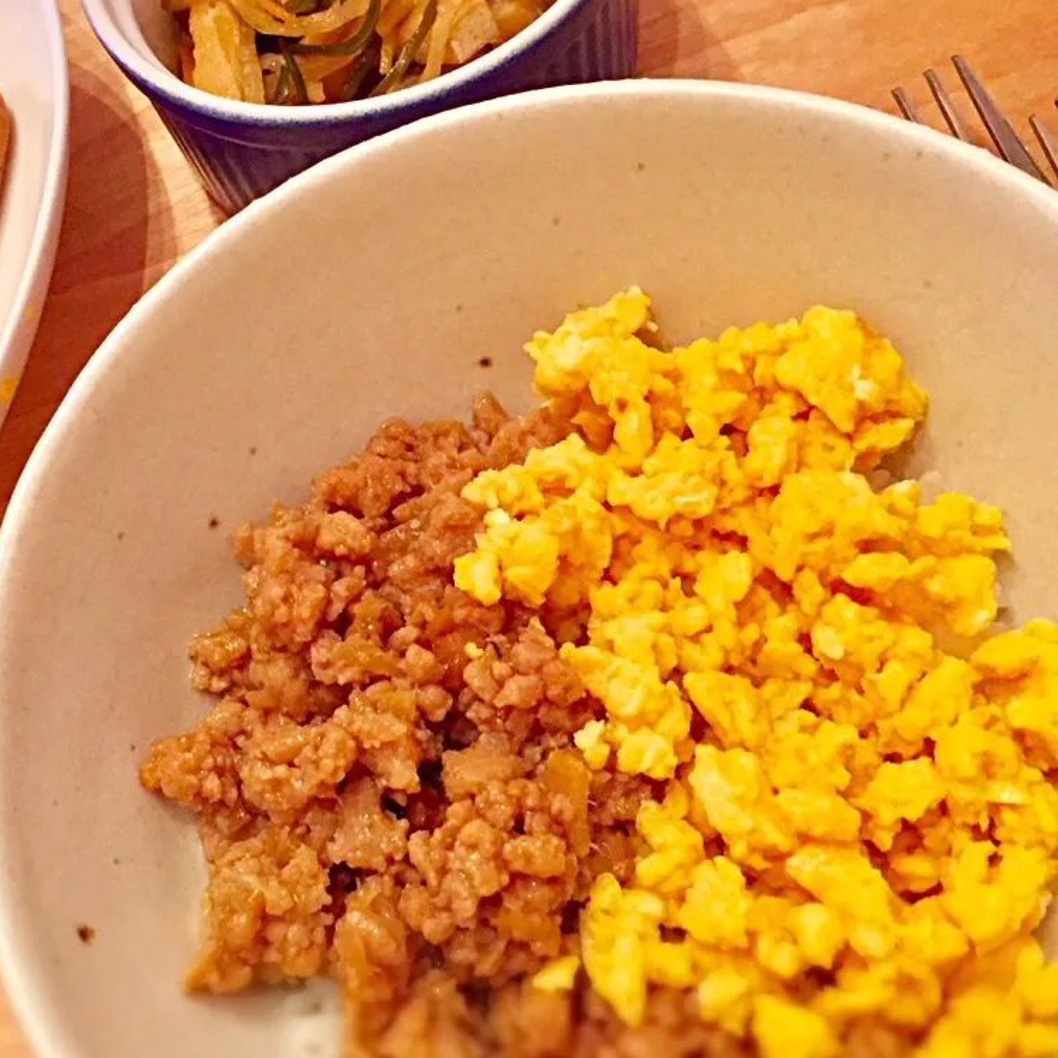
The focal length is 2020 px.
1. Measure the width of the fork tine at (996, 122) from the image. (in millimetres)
3
